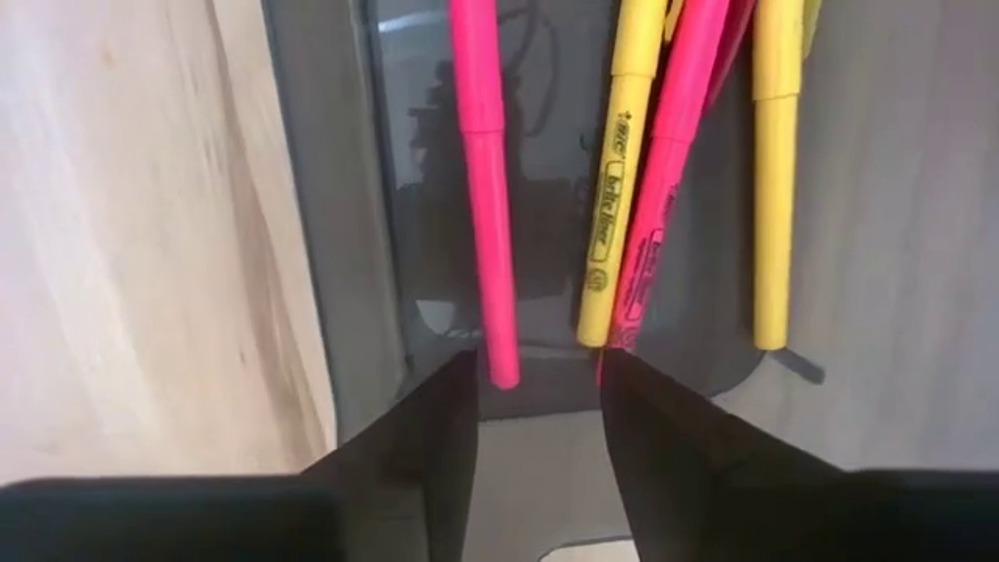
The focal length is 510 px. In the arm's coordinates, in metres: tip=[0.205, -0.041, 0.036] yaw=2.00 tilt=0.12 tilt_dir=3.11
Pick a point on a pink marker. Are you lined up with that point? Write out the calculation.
Pink marker: pixel (494, 294)
Spot straight below the gripper: (520, 301)
Offset right in the image ≈ -0.009 m
Offset up in the image ≈ 0.006 m
Image right, in the arm's axes = (cos(yaw), sin(yaw)) = (cos(2.00), sin(2.00)) = (-0.416, 0.909)
Image up, in the arm's axes = (-sin(yaw), cos(yaw)) = (-0.909, -0.416)
Move = offset right × image right + offset up × image up = -0.009 × (-0.416, 0.909) + 0.006 × (-0.909, -0.416) = (-0.002, -0.011) m
Goal = tip + move = (0.205, -0.041) + (-0.002, -0.011) = (0.203, -0.052) m
Distance to move = √((-0.002)² + (-0.011)²) = 0.011 m
Lined up (within 0.02 m)? 0.011 < 0.02, so yes
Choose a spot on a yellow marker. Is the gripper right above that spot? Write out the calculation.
Yellow marker: pixel (629, 124)
Spot straight below the gripper: (520, 301)
Offset right in the image ≈ 0.027 m
Offset up in the image ≈ 0.052 m
Image right, in the arm's axes = (cos(yaw), sin(yaw)) = (cos(2.00), sin(2.00)) = (-0.416, 0.909)
Image up, in the arm's axes = (-sin(yaw), cos(yaw)) = (-0.909, -0.416)
Move = offset right × image right + offset up × image up = 0.027 × (-0.416, 0.909) + 0.052 × (-0.909, -0.416) = (-0.058, 0.003) m
Goal = tip + move = (0.205, -0.041) + (-0.058, 0.003) = (0.147, -0.038) m
Distance to move = √((-0.058)² + 0.003²) = 0.058 m
Lined up (within 0.02 m)? 0.058 ≥ 0.02, so no
